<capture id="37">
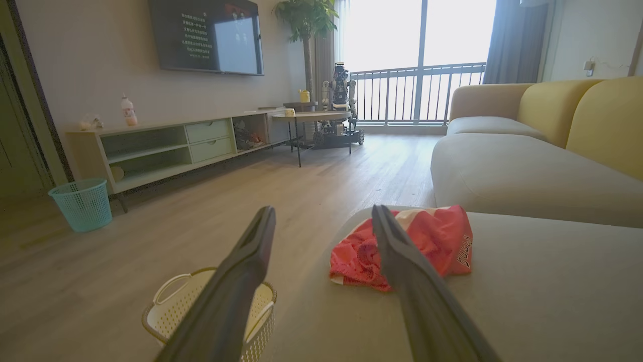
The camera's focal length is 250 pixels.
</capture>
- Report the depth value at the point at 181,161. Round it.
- Roughly 196 cm.
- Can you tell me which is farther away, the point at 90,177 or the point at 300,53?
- The point at 300,53.
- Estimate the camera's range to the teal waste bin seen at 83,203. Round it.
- Roughly 127 cm.
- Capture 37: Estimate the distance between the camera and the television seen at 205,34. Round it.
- Roughly 216 cm.
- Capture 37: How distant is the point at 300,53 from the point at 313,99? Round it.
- Roughly 72 cm.
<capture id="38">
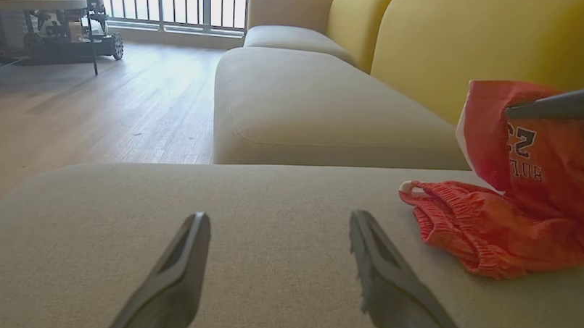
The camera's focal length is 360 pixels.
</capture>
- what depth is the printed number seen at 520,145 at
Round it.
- Roughly 32 cm.
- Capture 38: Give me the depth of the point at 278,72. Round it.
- Roughly 116 cm.
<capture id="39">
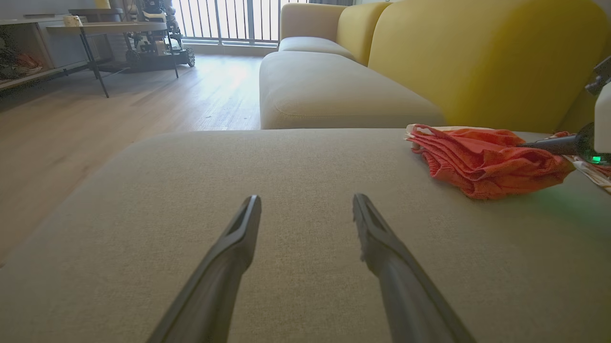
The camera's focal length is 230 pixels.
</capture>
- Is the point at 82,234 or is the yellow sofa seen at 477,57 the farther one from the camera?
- The yellow sofa seen at 477,57.
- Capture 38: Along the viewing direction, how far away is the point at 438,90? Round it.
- Roughly 109 cm.
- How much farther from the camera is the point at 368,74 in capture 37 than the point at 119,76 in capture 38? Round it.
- 173 cm.
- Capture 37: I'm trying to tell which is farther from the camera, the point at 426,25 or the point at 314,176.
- The point at 426,25.
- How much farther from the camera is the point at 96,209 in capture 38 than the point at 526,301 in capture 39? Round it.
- 17 cm.
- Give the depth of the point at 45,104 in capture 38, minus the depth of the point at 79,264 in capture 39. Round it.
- 158 cm.
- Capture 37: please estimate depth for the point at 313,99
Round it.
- Roughly 366 cm.
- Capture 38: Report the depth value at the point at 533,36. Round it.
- Roughly 75 cm.
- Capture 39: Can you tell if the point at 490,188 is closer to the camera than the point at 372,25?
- Yes.
